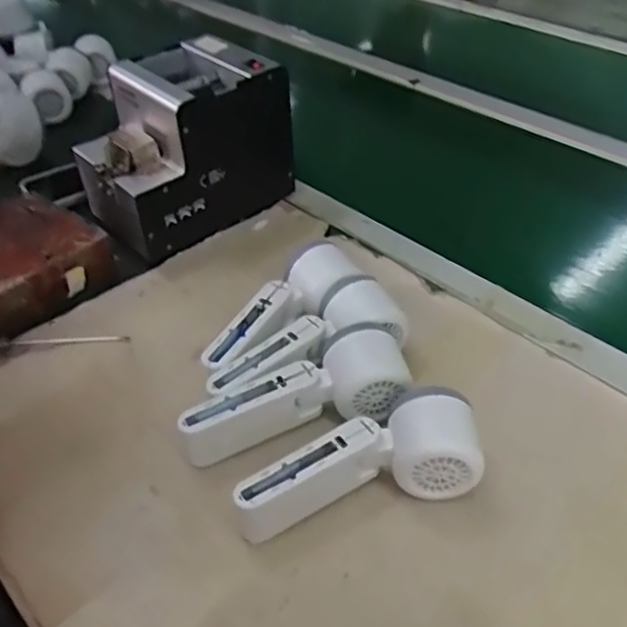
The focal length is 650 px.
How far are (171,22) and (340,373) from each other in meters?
1.118

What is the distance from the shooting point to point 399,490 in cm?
43.6

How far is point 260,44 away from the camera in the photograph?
1449 millimetres

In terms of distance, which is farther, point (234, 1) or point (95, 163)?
point (234, 1)

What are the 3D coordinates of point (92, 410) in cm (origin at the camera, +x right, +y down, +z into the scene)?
(-15.4, 6.7, 45.4)

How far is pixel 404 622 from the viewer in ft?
1.244

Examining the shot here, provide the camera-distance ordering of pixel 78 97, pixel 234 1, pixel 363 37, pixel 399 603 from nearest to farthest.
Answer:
pixel 399 603 → pixel 78 97 → pixel 234 1 → pixel 363 37

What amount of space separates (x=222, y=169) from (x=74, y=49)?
366mm

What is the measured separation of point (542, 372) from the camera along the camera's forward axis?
0.511 m

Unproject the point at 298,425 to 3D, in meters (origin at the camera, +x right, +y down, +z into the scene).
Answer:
(-0.011, 0.081, 0.471)

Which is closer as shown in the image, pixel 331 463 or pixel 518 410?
pixel 331 463

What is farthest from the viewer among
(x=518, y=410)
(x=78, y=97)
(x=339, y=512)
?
(x=78, y=97)

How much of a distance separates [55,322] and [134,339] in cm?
7.6

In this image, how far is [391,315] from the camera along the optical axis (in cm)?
51.1

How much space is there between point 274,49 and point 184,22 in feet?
0.747

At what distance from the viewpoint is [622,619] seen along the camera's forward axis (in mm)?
374

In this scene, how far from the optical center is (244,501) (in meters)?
0.389

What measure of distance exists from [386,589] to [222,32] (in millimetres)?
1275

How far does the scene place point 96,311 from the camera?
22.64 inches

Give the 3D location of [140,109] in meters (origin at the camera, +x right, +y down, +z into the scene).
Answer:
(-0.159, -0.188, 0.602)

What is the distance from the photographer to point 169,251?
0.615 metres

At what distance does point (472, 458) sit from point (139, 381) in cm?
25.1

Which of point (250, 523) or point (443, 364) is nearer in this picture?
point (250, 523)
